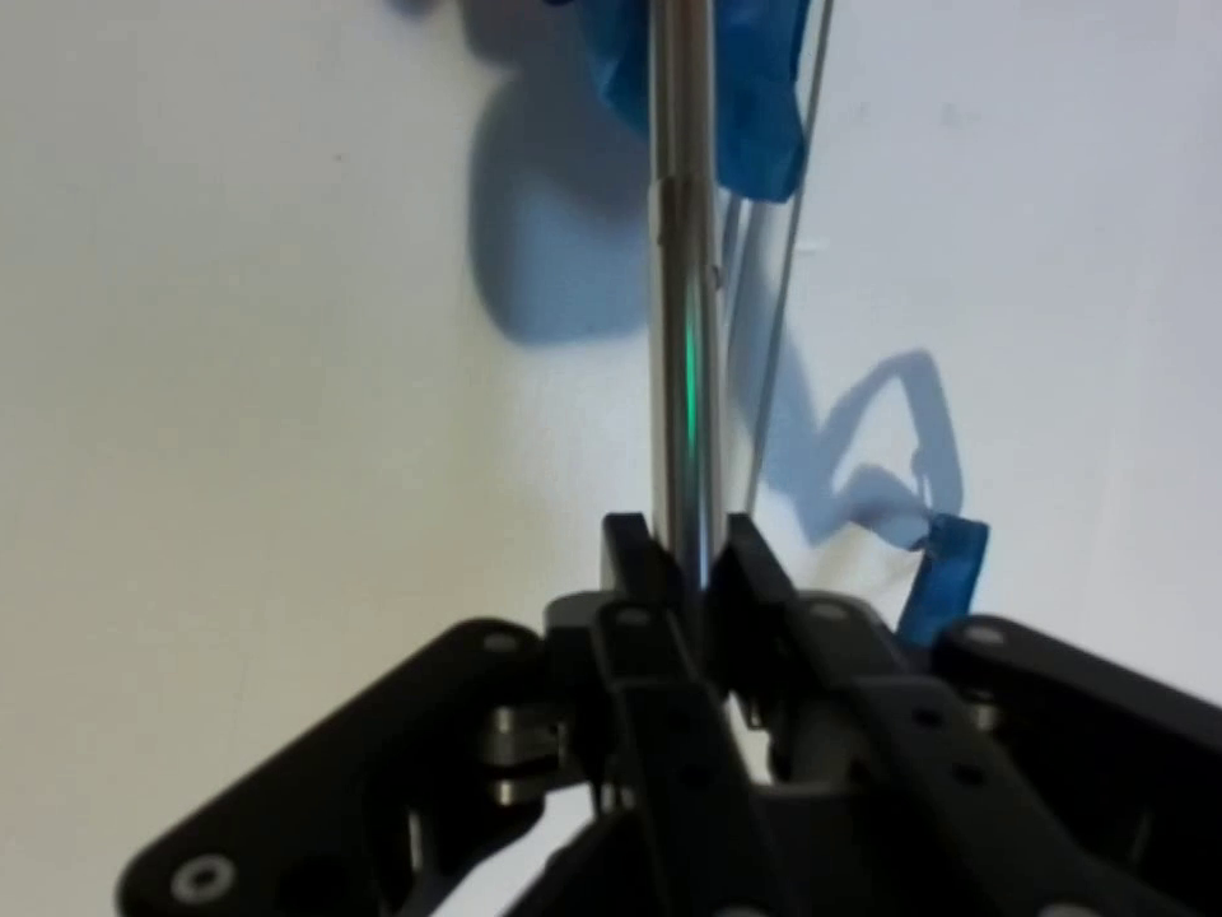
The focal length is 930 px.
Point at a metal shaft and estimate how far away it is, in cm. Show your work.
Pixel: (688, 504)
Endpoints: (651, 300), (717, 299)
Span in the image = √((717 - 651)² + (300 - 299)²) = 66 px
True span ≈ 1.1 cm
Distance from the camera = focal length × true span / span in the image = 930 × 1.1 / 66 = 15.5 cm
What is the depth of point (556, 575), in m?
0.248
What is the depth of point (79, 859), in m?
0.244
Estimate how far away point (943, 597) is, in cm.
25.7
